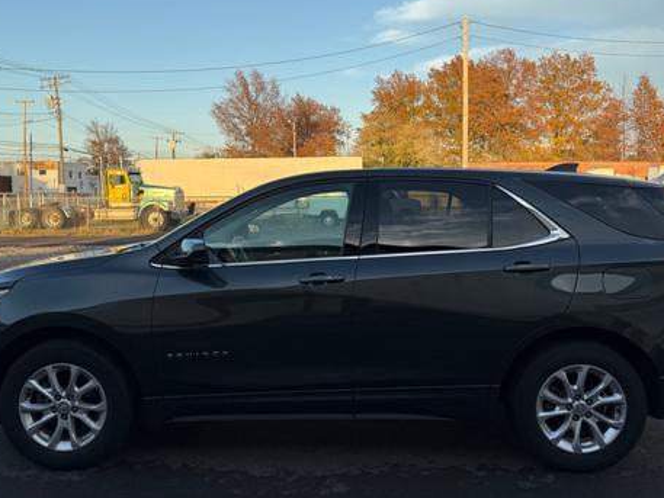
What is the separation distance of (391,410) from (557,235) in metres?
1.42

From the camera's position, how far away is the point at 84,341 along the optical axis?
12.6ft

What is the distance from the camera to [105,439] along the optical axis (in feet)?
12.6

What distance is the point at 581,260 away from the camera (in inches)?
149

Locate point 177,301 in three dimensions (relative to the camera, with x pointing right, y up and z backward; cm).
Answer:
(-89, -30, -375)

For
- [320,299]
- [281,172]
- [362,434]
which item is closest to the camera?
[320,299]

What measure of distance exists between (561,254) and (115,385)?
8.90 feet

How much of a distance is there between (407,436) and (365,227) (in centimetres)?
157

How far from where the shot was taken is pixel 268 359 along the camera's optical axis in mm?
3754

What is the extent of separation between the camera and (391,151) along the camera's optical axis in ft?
168

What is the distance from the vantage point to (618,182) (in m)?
4.04

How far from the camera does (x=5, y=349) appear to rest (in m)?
3.82

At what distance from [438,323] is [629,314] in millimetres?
1109

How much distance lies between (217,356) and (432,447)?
5.14ft

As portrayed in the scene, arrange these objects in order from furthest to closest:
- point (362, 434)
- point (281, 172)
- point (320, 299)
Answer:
point (281, 172) → point (362, 434) → point (320, 299)

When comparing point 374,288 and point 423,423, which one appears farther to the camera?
point 423,423

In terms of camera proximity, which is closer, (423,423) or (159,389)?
(159,389)

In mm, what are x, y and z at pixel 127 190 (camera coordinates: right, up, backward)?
(-10099, 2870, -31831)

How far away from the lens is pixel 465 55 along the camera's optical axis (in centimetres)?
2950

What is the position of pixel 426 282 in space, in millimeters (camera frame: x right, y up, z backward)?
(543, -191, -3740)

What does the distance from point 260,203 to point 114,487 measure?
183 centimetres

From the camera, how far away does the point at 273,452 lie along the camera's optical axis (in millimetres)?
4201

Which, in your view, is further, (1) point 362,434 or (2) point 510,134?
(2) point 510,134
